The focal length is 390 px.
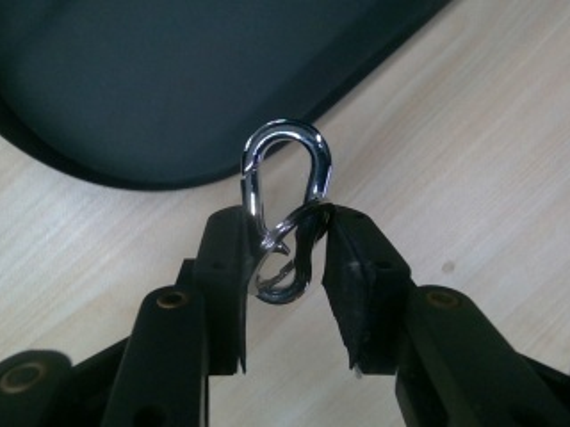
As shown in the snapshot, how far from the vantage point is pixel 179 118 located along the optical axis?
0.528 feet

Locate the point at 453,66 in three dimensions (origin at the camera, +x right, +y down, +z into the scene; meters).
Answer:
(0.075, -0.066, 0.181)

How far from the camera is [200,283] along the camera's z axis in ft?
0.241

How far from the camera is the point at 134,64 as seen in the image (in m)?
0.154

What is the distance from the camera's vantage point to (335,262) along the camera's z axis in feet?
0.317

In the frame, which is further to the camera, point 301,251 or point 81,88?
point 81,88

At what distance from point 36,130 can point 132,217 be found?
5.3 cm

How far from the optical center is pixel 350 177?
0.589 feet

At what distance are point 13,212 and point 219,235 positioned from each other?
122 millimetres

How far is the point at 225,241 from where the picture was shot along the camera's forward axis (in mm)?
85

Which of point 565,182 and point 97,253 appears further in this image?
point 565,182

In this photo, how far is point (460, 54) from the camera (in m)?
0.181

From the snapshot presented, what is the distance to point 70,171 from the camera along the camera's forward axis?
0.142m

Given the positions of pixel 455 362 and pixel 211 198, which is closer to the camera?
pixel 455 362

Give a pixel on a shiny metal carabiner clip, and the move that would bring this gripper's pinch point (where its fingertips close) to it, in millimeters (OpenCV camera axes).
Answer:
[285, 191], offset (1, -18, 61)

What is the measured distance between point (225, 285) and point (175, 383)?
2.4cm

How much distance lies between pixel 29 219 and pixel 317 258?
5.09 inches

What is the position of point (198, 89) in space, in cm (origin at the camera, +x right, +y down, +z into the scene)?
(-3.7, -5.2, 16.1)
